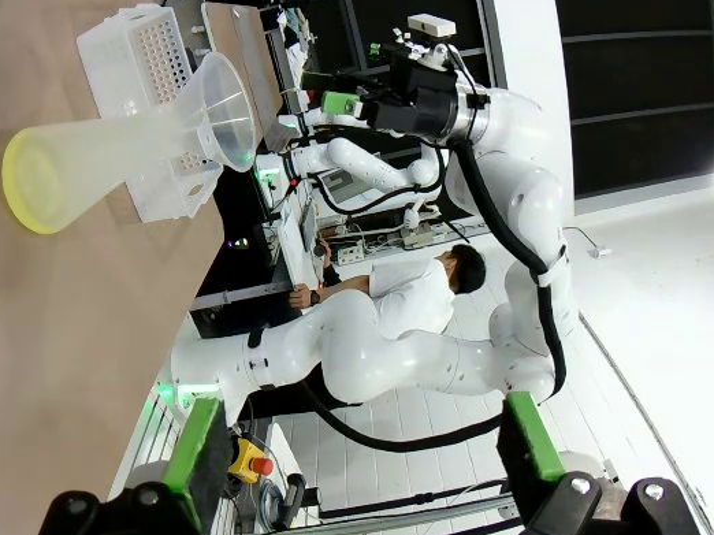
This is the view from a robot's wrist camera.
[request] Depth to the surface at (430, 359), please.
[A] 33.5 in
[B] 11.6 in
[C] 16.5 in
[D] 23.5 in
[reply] [A] 33.5 in
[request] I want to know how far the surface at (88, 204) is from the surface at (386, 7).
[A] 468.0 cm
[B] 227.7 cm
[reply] [A] 468.0 cm
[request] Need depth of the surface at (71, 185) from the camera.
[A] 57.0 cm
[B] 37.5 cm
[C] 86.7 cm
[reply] [B] 37.5 cm
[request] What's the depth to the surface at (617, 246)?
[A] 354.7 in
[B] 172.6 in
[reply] [B] 172.6 in
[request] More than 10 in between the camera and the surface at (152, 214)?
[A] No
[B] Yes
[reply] [B] Yes
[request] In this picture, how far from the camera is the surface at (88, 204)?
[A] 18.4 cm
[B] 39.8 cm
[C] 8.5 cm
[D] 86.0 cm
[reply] [B] 39.8 cm
